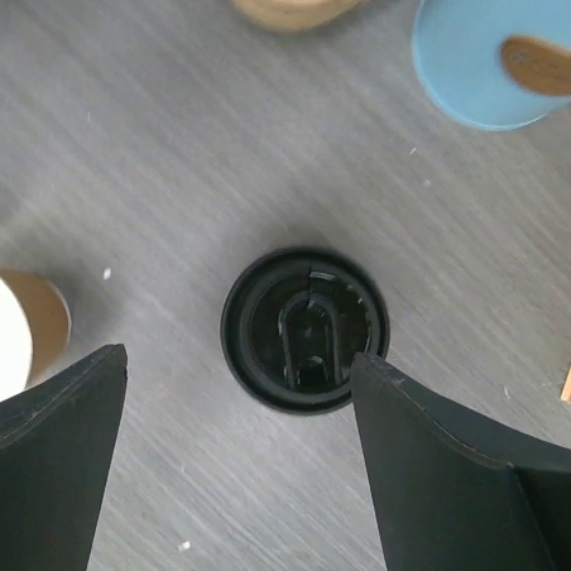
How far must the fingertips go to be at the lid located at [303, 310]? Answer in cm.
Answer:
10.4
How far forward until the jaws are level with the cup located at [498, 63]? Answer in cm.
Answer:
15.3
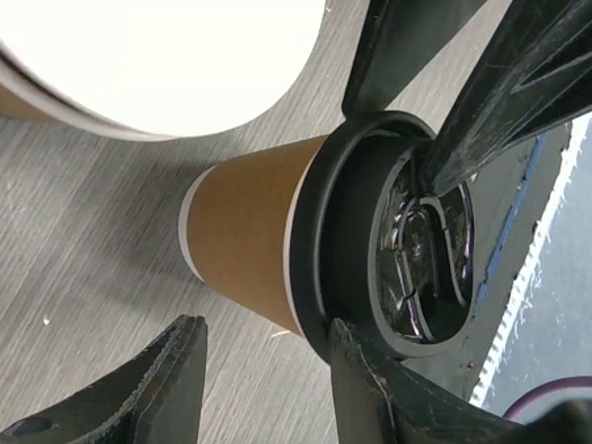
How far must the fingertips go to be at the white dish located at [185, 41]? Answer in cm.
Answer:
8.0
How far forward until the jaws are level with the tan cup located at [238, 212]? Answer in cm.
Answer:
4.7
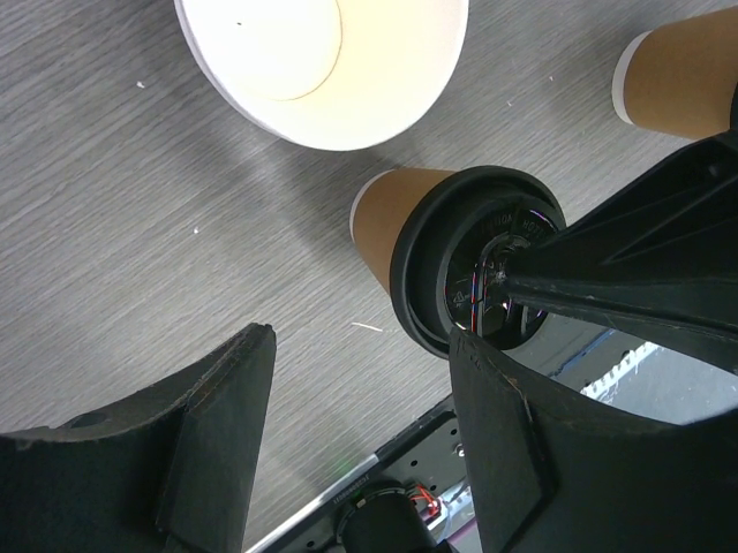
How far must the fingertips go to be at the tan cup located at [675, 80]? Answer in cm.
Answer:
24.7
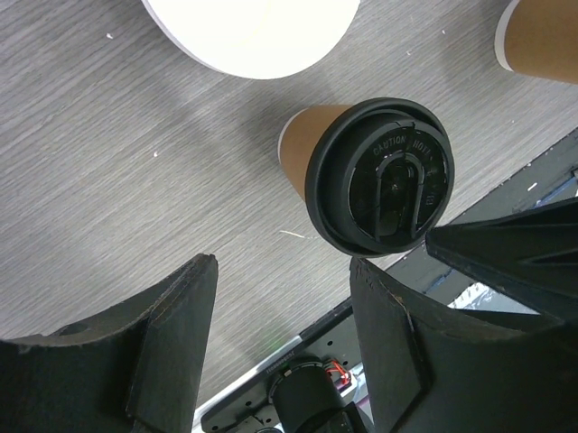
How far must the fingertips go to be at the tan cup located at [536, 33]? Answer in cm.
Answer:
25.5
